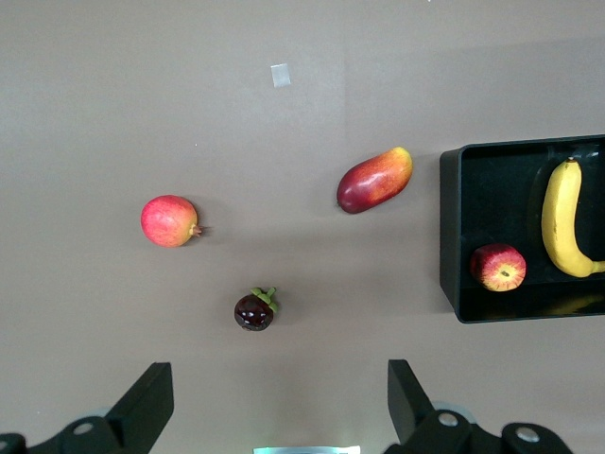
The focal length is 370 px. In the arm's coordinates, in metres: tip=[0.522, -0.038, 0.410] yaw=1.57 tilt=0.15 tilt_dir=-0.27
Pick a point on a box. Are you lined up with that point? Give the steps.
Box: at (452, 237)
Going straight down, the gripper lands at: (309, 210)
Gap right in the image ≈ 0.198 m
Gap up in the image ≈ -0.029 m
Image right, in the arm's axes = (cos(yaw), sin(yaw)) = (cos(1.57), sin(1.57)) = (0.001, 1.000)
Image up, in the arm's axes = (-sin(yaw), cos(yaw)) = (-1.000, 0.001)
Move = gap right * image right + gap up * image up = 0.198 * (0.001, 1.000) + (-0.029) * (-1.000, 0.001) = (0.029, 0.198) m
Target = tip + move = (0.522, -0.038) + (0.029, 0.198) = (0.551, 0.160) m
Length of the move = sqrt(0.029^2 + 0.198^2) = 0.200 m
Lined up (within 0.02 m)? 0.200 >= 0.02, so no
